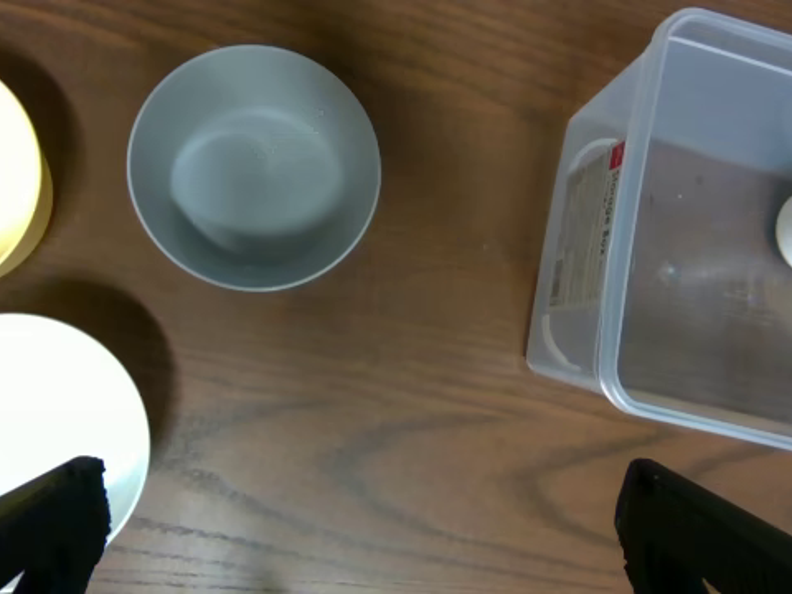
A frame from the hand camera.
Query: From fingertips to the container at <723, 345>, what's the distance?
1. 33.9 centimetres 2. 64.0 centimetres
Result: 1
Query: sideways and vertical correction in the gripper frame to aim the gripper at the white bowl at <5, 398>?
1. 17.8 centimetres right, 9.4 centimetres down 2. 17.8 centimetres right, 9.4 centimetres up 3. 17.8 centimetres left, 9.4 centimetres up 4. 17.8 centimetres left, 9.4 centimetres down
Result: 4
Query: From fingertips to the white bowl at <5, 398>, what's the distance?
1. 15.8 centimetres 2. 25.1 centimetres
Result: 2
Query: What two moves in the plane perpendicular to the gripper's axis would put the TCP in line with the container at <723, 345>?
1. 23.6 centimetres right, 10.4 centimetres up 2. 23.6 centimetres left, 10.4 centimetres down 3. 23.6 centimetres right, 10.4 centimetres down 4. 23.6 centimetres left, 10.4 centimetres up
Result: 3
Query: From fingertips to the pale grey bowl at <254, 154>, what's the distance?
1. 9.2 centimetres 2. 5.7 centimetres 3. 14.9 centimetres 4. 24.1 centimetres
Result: 4
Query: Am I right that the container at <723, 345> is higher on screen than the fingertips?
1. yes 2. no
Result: 1
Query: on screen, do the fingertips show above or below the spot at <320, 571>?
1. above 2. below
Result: 1
